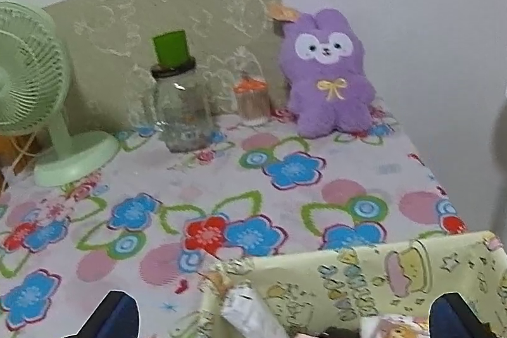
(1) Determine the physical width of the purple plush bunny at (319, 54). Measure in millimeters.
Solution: 119 millimeters
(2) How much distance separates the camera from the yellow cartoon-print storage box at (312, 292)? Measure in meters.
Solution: 0.256 meters
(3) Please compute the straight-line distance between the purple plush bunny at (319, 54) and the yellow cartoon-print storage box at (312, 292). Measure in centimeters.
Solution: 42.9 centimeters
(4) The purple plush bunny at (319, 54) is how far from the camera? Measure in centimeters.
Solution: 58.0 centimeters
